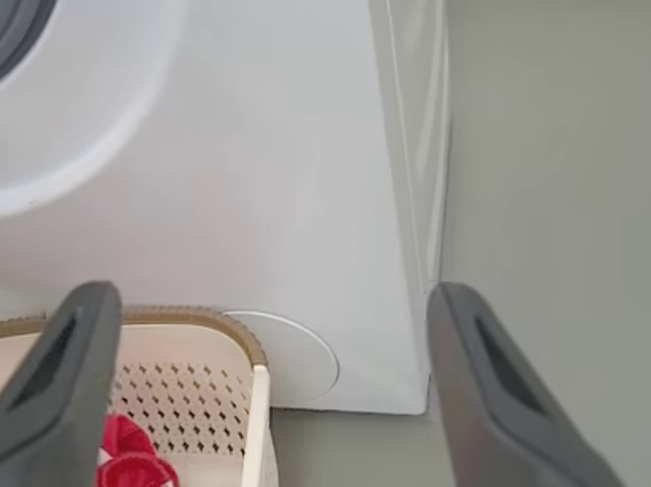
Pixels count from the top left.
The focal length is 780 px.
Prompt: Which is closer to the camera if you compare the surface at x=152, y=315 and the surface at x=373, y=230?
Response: surface at x=373, y=230

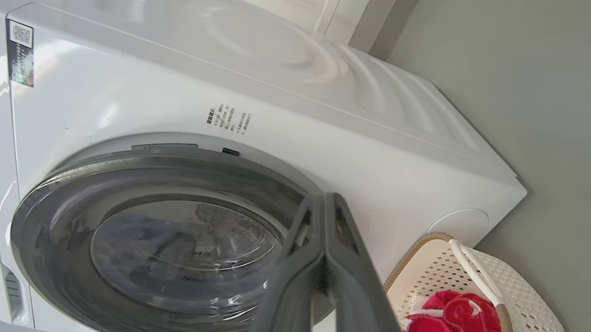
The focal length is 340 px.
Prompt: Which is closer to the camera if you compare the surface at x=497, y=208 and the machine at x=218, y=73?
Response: machine at x=218, y=73

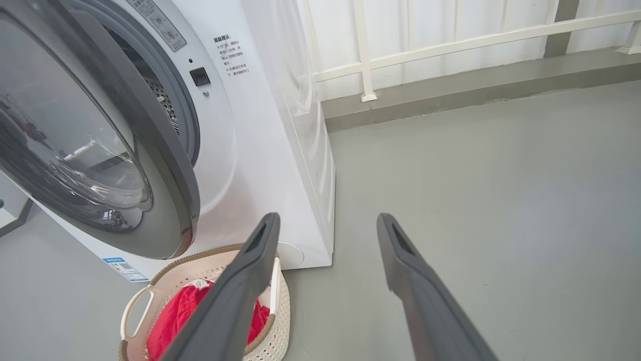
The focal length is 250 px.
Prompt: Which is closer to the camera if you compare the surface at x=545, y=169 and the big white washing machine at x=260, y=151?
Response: big white washing machine at x=260, y=151

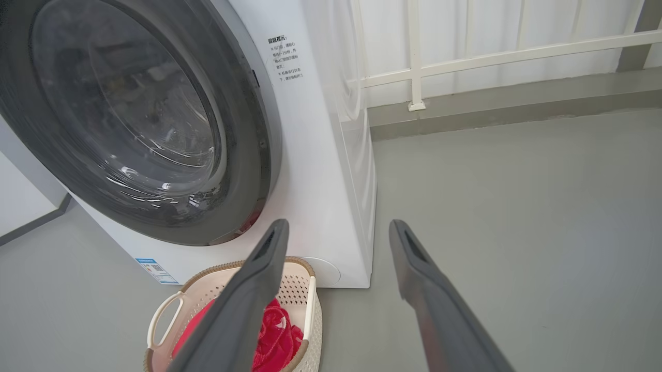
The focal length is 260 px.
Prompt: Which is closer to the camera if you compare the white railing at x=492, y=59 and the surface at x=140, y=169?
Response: surface at x=140, y=169

